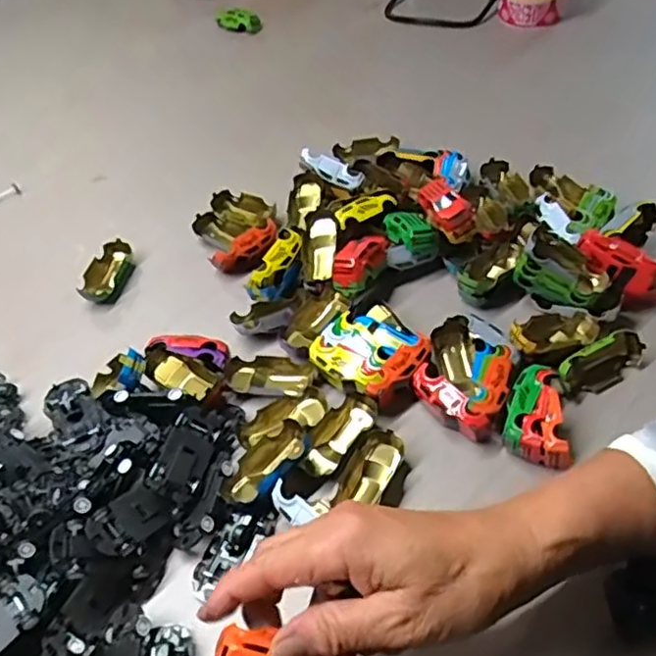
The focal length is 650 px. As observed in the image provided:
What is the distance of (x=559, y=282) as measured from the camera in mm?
467

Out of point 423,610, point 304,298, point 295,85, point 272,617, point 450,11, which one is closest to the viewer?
point 423,610

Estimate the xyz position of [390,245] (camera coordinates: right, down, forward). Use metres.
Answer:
(0.051, -0.067, 0.527)

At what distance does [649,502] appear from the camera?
0.302m

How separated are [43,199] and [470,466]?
0.503m

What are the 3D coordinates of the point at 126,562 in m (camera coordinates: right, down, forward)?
(-0.118, 0.137, 0.377)

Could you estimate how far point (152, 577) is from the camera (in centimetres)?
39.0

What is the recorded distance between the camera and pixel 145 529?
0.391 m

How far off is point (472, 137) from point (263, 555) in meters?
0.799

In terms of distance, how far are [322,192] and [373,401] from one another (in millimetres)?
253

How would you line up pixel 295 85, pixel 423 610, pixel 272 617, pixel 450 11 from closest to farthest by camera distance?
pixel 423 610
pixel 272 617
pixel 295 85
pixel 450 11

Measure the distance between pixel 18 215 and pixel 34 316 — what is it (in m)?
0.146

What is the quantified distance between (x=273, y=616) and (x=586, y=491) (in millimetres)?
165

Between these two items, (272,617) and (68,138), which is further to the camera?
(68,138)

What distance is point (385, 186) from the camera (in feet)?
1.990

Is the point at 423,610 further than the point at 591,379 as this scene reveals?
No

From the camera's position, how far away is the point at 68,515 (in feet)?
1.232

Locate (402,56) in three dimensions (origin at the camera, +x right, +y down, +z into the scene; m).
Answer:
(0.103, -0.373, 0.899)

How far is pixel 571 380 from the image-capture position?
1.458ft

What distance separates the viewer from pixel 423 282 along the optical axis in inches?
21.00

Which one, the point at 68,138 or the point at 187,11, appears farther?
the point at 187,11

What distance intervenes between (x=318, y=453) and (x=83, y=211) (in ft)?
1.217

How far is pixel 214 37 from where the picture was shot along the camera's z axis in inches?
33.73
